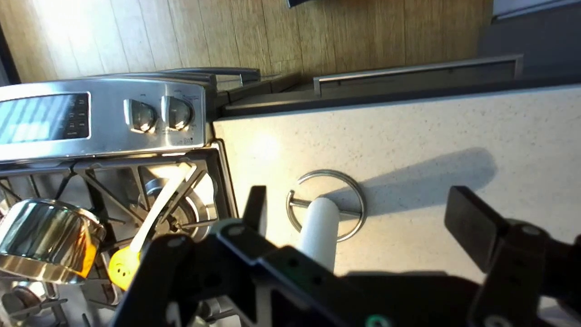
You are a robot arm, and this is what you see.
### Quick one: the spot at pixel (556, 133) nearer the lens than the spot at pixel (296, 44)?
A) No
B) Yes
B

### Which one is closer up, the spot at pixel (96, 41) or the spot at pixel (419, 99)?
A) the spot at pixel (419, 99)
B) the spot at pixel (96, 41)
A

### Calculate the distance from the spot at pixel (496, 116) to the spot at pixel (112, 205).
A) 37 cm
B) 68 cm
B

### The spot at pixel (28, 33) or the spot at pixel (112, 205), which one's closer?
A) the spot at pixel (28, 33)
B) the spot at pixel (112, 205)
B

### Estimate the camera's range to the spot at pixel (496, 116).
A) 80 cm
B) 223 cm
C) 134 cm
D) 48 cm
D

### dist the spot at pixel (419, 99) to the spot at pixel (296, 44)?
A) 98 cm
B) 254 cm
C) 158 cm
A

